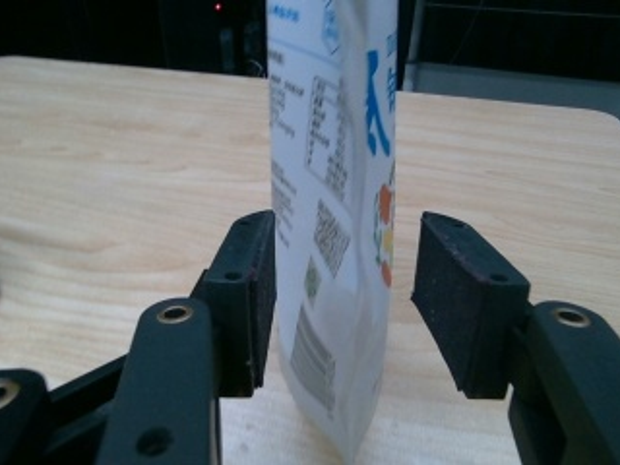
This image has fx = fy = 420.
What is the depth value of the spot at <196, 66>? Give it in centimetres. Use a full sentence.
Looking through the camera, the spot at <196, 66> is about 148.4 cm away.

Give me the range from the camera to the spot at <359, 340>. Give it in centimetres. Use a full sentence.
The spot at <359, 340> is at a depth of 9.0 cm.

Quick one: depth of the spot at <68, 262>? Give it in centimetres. Use a full sentence.
Along the camera's viewing axis, the spot at <68, 262> is 23.2 cm out.

